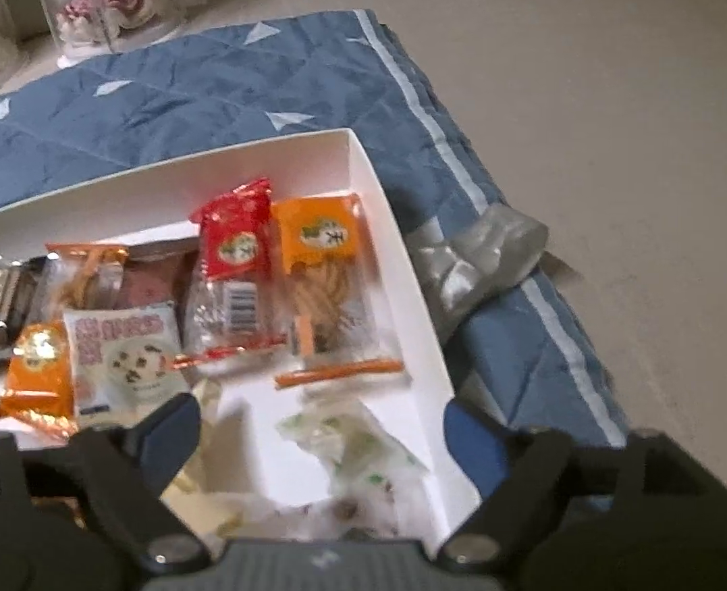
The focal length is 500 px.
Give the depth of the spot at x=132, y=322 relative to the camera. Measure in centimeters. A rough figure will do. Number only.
26

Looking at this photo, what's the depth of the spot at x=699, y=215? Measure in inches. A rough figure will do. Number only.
14

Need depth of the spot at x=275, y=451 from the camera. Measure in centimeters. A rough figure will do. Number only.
24

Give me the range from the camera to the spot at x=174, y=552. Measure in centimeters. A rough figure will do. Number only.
5

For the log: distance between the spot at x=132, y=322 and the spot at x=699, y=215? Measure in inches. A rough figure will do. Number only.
17

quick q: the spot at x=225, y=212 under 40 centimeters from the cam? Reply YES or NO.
YES

